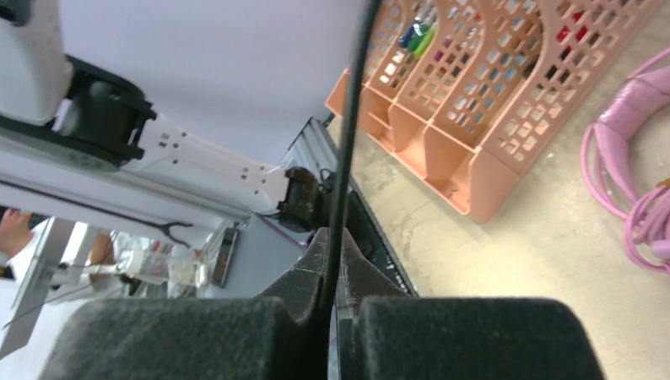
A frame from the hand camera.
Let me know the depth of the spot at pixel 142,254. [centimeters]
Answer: About 94.5 centimeters.
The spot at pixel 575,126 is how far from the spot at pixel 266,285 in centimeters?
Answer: About 60.5 centimeters.
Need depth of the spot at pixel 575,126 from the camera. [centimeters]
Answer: About 38.3 centimeters.
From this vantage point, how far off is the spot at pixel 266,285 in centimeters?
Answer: About 75.4 centimeters.
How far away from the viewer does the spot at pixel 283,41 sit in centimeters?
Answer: About 70.1 centimeters.
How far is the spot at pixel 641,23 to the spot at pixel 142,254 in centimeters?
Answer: About 104.9 centimeters.
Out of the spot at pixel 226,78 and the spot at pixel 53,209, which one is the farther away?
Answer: The spot at pixel 53,209.
